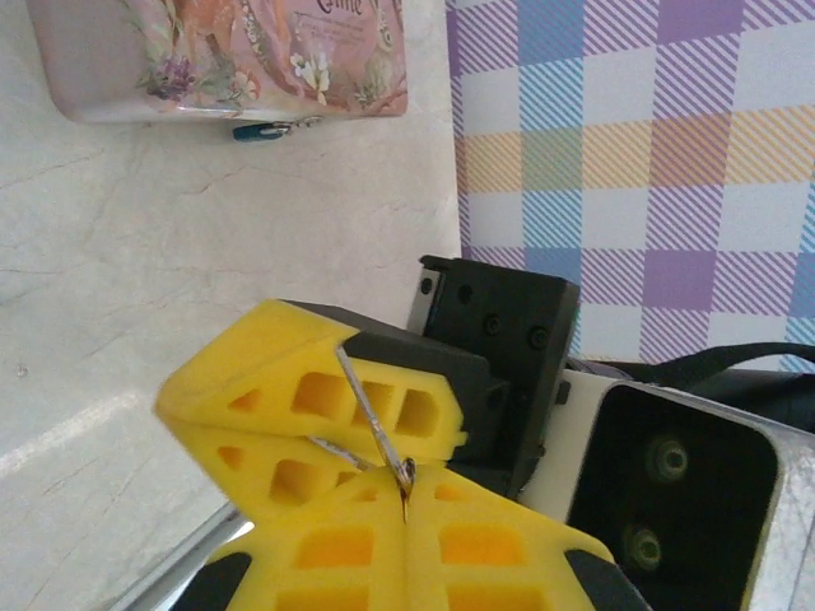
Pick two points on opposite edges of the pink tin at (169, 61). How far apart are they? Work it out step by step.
Actual size ~ 24.7 cm
Edge pixels: (43, 61), (404, 61)
Size in the image = 404 - 43 = 361 px
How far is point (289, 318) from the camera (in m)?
0.112
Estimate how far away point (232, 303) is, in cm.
38.1
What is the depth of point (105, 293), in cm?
29.5
